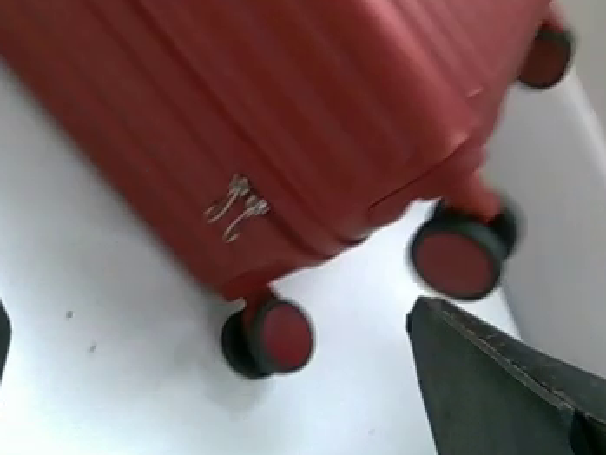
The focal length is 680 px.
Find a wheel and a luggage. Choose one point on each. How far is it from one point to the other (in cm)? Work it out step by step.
Wheel: at (547, 63), depth ~ 62.3 cm
Luggage: at (276, 14), depth ~ 35.3 cm
Offset across the image ~ 27.1 cm
Depth offset = 62.3 - 35.3 = 27.0 cm
Straight-line distance = sqrt(offset across the image**2 + depth offset**2) = sqrt(27.1**2 + 27.0**2) = 38.3 cm
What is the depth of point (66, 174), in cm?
48.7
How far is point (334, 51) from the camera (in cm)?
35.0
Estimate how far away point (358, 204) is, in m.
0.393
